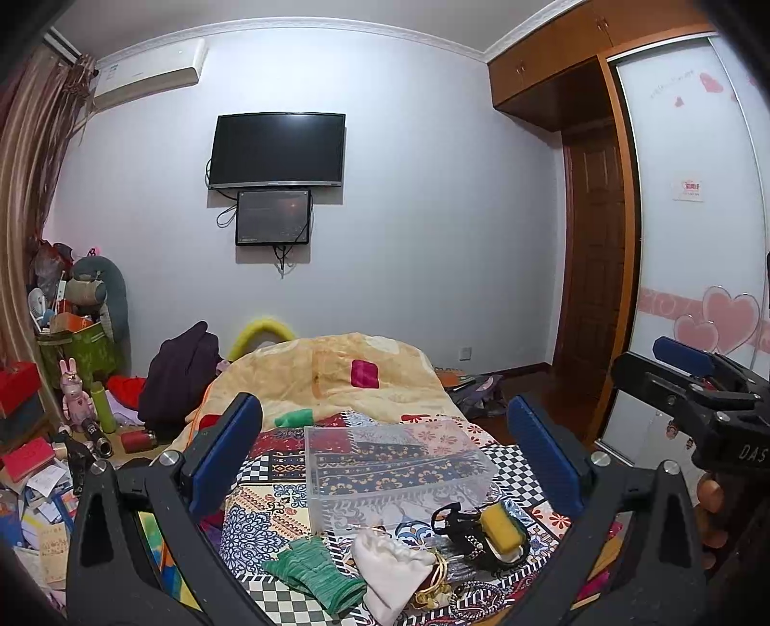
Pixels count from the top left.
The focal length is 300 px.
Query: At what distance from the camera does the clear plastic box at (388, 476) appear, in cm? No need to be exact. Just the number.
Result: 43
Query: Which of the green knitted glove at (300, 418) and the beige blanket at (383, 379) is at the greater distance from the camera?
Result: beige blanket
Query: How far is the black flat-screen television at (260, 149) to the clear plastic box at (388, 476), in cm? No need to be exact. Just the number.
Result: 155
